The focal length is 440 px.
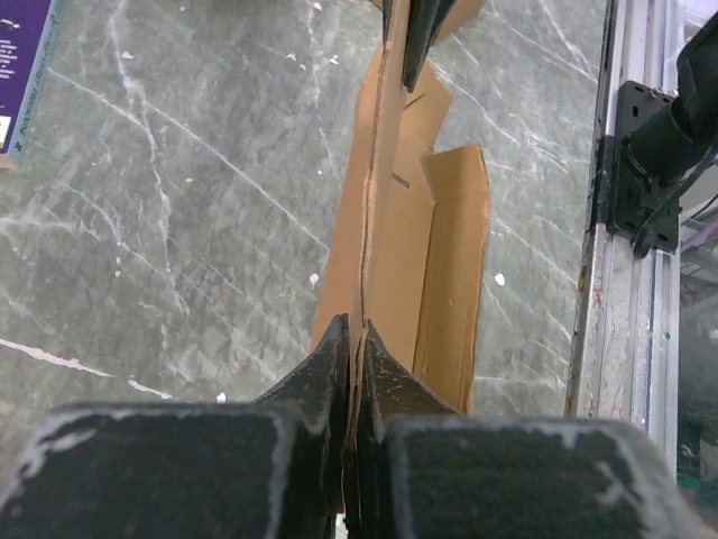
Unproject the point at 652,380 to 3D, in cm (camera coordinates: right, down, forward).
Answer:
(25.0, 9.1, 37.0)

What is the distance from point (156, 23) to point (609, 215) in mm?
468

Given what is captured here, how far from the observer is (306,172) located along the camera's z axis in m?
0.381

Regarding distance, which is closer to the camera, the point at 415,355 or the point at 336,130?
the point at 415,355

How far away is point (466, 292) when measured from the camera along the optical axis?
32.0cm

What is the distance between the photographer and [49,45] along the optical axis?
0.373 meters

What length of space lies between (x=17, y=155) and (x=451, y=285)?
13.59 inches

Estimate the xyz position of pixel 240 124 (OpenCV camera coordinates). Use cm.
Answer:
(-10.3, -13.1, 38.6)

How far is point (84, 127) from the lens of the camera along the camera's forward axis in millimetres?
358

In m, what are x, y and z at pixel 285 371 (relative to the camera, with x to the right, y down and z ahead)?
(-0.053, 0.072, 0.320)

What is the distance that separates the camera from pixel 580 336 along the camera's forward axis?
374mm

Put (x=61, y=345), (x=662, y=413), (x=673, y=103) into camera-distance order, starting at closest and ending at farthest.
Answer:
(x=61, y=345) < (x=662, y=413) < (x=673, y=103)

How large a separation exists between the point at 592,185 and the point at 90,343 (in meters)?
0.461

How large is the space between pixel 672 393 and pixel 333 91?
0.402 metres

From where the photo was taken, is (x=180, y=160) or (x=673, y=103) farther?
(x=673, y=103)

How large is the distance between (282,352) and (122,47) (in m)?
0.312

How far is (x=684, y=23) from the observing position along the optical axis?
21.85 inches

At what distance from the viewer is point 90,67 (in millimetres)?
379

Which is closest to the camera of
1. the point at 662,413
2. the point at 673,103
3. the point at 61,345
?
the point at 61,345

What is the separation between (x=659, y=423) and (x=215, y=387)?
0.354 m

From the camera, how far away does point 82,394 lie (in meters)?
0.291

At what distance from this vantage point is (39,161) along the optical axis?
1.121ft
